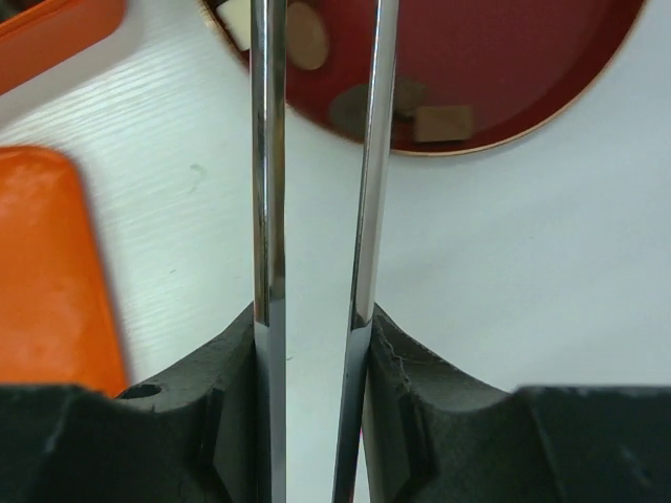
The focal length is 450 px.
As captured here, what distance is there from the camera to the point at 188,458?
5.3 centimetres

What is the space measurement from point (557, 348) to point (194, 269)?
0.27 m

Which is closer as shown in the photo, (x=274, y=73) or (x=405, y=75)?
(x=274, y=73)

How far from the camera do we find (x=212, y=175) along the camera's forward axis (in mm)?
282

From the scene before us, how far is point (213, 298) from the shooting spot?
29.4cm

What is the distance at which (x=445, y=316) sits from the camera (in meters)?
0.33

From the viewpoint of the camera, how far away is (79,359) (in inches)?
11.05

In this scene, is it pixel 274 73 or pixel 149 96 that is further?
pixel 149 96

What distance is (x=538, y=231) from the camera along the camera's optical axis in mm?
330

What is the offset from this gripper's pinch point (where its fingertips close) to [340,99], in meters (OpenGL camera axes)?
(0.010, 0.108, -0.120)

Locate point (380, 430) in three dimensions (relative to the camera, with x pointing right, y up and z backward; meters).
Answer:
(0.009, -0.035, -0.090)

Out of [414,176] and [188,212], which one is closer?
[188,212]

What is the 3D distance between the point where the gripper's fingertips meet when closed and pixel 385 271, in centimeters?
16.9

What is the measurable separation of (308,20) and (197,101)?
81 mm

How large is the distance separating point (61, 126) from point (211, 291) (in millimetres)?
133

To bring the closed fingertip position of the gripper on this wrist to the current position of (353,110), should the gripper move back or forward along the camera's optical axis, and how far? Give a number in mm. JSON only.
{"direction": "forward", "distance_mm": 122}

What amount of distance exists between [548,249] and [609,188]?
0.06 metres

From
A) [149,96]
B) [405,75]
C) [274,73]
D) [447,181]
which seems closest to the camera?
[274,73]

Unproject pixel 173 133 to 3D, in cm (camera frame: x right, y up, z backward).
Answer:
(-9.9, 7.2, -27.4)

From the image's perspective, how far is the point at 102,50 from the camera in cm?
25.8

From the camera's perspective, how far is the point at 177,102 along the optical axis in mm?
271

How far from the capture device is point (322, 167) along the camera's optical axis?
29.4 cm

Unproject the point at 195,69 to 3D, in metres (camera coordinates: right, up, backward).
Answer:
(-0.085, 0.110, -0.270)

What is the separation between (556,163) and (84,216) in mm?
315

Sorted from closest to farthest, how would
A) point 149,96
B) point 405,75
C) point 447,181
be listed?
point 149,96
point 405,75
point 447,181

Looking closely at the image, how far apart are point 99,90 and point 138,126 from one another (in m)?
0.03

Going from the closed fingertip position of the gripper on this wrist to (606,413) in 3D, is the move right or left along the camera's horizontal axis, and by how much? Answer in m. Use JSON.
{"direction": "right", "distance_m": 0.027}
